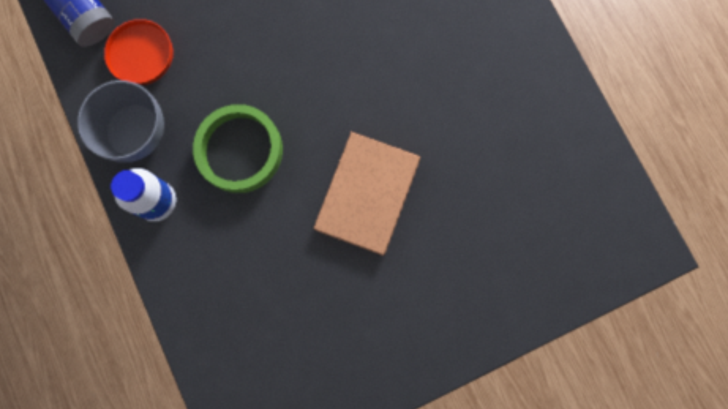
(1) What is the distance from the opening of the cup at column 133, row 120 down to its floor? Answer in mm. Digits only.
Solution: 54
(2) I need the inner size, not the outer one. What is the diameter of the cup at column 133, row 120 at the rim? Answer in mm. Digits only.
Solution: 80
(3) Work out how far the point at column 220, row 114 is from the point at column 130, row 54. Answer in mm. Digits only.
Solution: 135
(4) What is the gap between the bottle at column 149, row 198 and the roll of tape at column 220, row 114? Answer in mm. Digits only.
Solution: 37
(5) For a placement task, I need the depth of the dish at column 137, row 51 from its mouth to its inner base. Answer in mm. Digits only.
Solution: 11
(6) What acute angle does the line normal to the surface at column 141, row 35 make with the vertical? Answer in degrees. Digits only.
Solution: 0
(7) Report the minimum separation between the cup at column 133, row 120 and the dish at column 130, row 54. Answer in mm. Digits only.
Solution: 17
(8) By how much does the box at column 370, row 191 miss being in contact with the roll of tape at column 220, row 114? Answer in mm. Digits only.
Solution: 63
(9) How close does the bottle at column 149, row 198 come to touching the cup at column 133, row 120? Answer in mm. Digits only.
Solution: 17
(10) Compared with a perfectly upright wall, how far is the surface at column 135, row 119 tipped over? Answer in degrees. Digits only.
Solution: 90
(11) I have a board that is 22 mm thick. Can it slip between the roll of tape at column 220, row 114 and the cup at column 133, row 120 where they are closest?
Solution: yes
